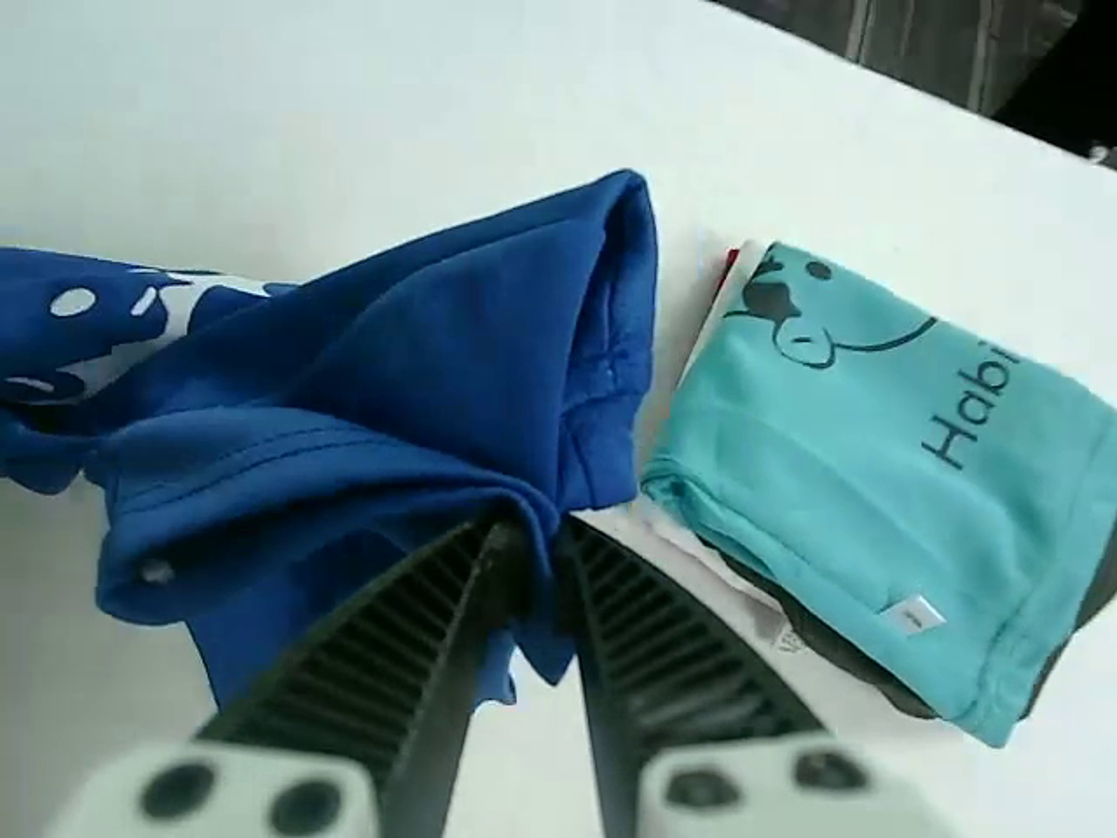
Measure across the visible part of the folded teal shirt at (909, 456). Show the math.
True span ≈ 14.1 cm
Edges: (815, 650), (971, 331)
Apparent span = √((971 − 815)² + (650 − 331)²) = 355 px
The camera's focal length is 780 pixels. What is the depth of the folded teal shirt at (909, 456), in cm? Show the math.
Distance from the camera = focal length × true span / apparent span = 780 × 14.1 / 355 = 31.0 cm
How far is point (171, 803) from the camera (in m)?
0.070
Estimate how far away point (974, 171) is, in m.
0.421
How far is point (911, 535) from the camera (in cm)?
28.1
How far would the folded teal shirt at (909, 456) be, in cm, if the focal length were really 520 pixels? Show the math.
Distance from the camera = focal length × true span / apparent span = 520 × 14.1 / 355 = 20.7 cm
